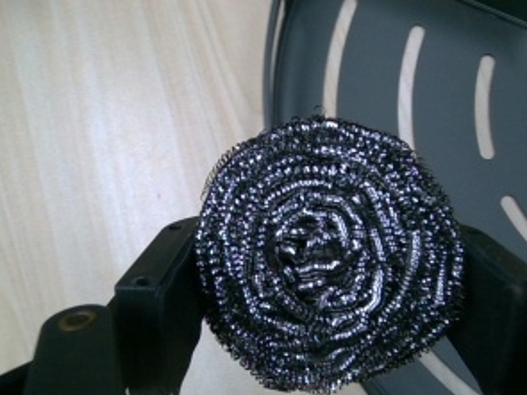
- How wide is the round steel-wool scourer @ (x=329, y=243), for grasping purposes, in cm? Digits only.
= 4.5
